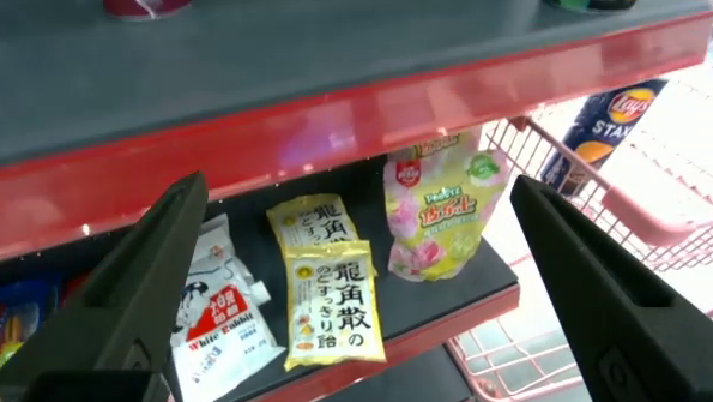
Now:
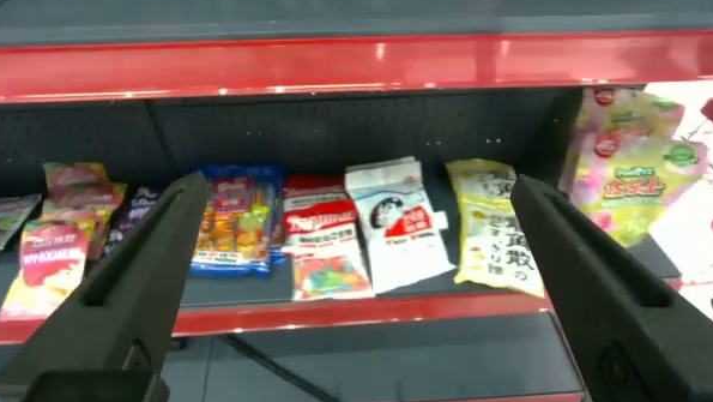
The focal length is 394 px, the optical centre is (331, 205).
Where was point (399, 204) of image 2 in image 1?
[203, 289]
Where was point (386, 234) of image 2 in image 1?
[189, 336]
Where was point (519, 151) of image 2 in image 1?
[344, 178]
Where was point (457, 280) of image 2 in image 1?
[287, 366]
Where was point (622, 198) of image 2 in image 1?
[441, 222]
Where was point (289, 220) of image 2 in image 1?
hidden
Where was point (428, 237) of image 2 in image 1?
[243, 323]
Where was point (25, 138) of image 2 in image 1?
out of view
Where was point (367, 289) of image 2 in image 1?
out of view
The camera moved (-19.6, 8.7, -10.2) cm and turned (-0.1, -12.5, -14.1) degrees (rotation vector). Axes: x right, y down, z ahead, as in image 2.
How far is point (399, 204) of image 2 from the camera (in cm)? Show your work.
Match in image 1: (203, 289)
Lens distortion: small
Without the rotation = (203, 289) rotated by (0.1, 12.5, 14.1) degrees = (277, 262)
Disparity in x = 277 − 399 = -122 px
Pixels from centre = 277 − 331 = -54 px
Depth = (focal length × move right − pixels from centre × move ahead) ÷ disparity = (394 × (-19.6) − (-54) × (-10.2)) ÷ (-122) = (-7722.4 − 550.8) ÷ (-122) = -8273.2 ÷ (-122) = 67.8 cm
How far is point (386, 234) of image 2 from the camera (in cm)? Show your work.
Match in image 1: (189, 336)
Lens distortion: small
Without the rotation = (189, 336) rotated by (0.1, 12.5, 14.1) degrees = (254, 301)
Disparity in x = 254 − 386 = -132 px
Pixels from centre = 254 − 331 = -77 px
Depth = (focal length × move right − pixels from centre × move ahead) ÷ disparity = (394 × (-19.6) − (-77) × (-10.2)) ÷ (-132) = (-7722.4 − 785.4) ÷ (-132) = -8507.8 ÷ (-132) = 64.5 cm
